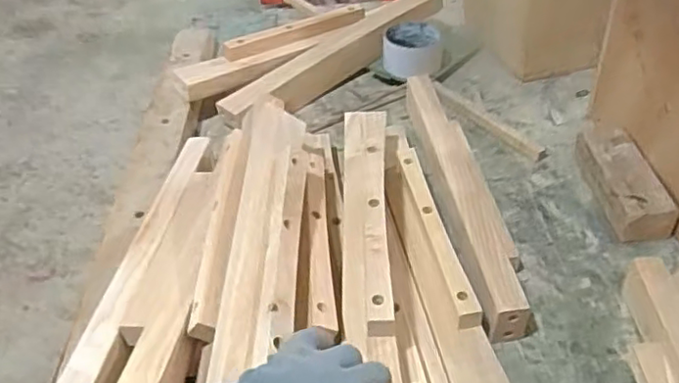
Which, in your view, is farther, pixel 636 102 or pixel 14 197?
pixel 14 197

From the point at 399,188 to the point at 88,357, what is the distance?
368 millimetres

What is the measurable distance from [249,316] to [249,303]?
0.039 feet

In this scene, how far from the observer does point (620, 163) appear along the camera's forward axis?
681 mm

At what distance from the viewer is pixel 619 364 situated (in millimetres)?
541

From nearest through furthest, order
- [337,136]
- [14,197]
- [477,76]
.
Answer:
[337,136], [477,76], [14,197]

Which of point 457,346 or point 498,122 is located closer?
point 457,346

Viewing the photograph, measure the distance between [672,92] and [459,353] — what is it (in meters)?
0.34

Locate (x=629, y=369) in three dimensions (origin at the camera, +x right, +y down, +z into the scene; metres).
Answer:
(0.250, 0.153, 0.537)

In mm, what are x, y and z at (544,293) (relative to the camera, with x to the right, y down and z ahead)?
(197, 98, 599)

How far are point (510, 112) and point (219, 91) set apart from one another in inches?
15.29

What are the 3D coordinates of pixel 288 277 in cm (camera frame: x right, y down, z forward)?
(-3.9, 6.5, 47.0)

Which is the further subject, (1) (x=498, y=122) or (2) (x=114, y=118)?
(2) (x=114, y=118)

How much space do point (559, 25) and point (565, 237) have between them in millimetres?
341

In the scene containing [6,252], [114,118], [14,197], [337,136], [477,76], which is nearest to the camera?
[337,136]

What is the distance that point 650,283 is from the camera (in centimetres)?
54.9

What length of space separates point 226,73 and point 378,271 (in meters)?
0.43

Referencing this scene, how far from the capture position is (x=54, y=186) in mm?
2001

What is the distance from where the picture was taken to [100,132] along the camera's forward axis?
2.16m

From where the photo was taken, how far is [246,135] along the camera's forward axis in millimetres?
623

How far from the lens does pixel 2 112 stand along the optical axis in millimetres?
2363

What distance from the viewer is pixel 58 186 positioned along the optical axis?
199.1cm

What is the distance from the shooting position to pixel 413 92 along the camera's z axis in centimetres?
79.0
